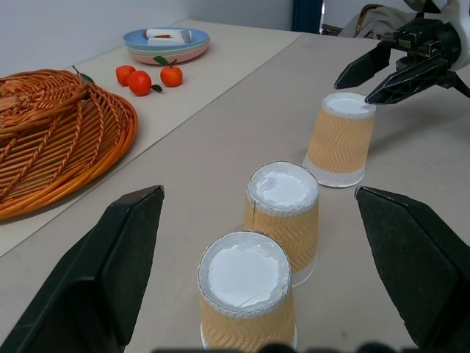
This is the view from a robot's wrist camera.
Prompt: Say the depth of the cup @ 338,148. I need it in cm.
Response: 29.3cm

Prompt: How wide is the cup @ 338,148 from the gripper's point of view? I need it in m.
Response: 0.057m

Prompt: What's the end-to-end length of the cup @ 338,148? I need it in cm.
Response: 9.9cm

